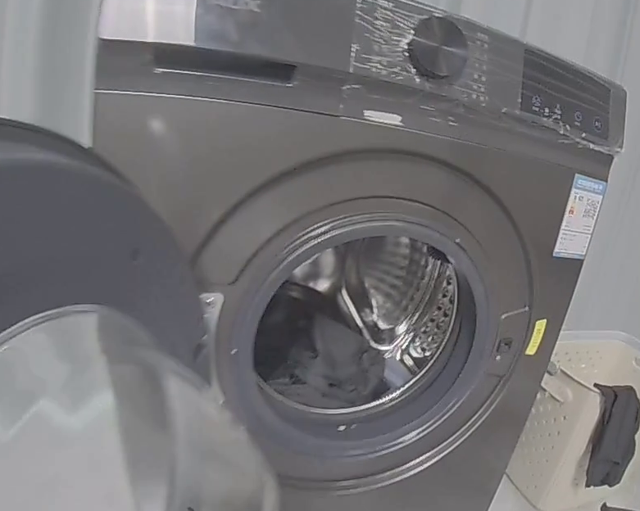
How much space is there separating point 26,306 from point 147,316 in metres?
0.114

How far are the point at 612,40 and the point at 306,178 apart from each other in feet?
3.857

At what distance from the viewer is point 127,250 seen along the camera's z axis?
0.812ft

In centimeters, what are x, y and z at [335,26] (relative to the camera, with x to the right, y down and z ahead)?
(0.9, -20.4, 35.9)

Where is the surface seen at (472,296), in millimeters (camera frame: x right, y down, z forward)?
(188, 49, 503)

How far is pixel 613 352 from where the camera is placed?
3.123 ft

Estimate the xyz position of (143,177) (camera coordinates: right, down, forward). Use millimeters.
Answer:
(-157, -70, 372)

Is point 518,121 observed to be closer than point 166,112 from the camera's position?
No

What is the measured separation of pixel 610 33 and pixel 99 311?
4.570 feet

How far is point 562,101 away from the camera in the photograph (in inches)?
16.92

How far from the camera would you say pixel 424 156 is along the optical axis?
422 mm

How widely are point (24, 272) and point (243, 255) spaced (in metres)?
0.262

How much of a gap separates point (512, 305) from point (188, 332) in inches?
15.79

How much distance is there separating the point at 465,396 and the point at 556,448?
388mm

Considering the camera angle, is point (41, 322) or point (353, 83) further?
point (353, 83)

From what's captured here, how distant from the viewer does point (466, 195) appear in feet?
1.495

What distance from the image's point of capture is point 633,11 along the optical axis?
98.0 centimetres

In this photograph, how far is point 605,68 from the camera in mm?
1025

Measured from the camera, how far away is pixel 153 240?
0.905ft

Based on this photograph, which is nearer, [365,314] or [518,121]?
[518,121]

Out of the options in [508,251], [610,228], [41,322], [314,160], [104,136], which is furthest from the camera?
[610,228]

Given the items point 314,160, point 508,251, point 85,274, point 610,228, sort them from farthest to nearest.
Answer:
point 610,228, point 508,251, point 314,160, point 85,274

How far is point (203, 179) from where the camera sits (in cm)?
38.4
